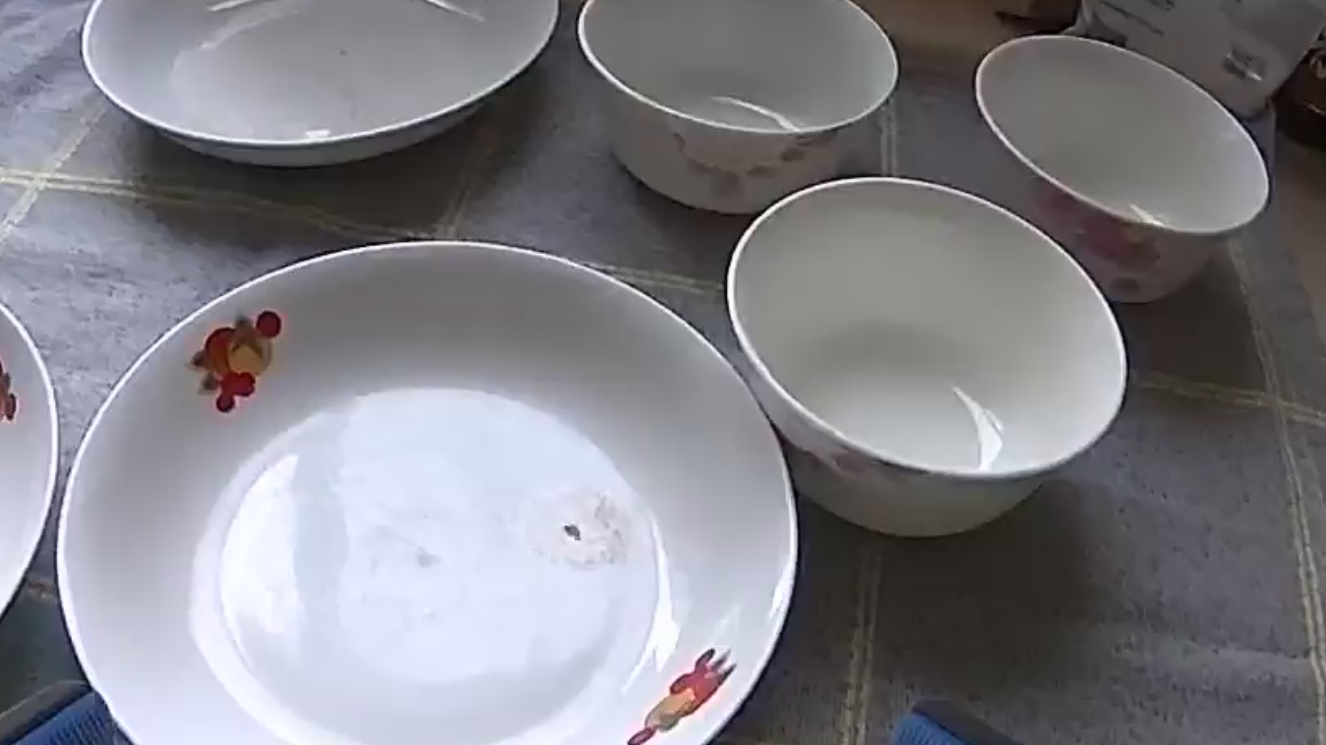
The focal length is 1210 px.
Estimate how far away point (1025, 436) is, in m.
0.328
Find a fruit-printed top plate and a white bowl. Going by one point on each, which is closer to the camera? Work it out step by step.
Fruit-printed top plate: at (427, 542), depth ~ 32.2 cm
White bowl: at (933, 352), depth ~ 35.6 cm
Compare the depths: 32.2 < 35.6
Closer: fruit-printed top plate
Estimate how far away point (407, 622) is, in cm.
30.7
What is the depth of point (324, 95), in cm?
45.4
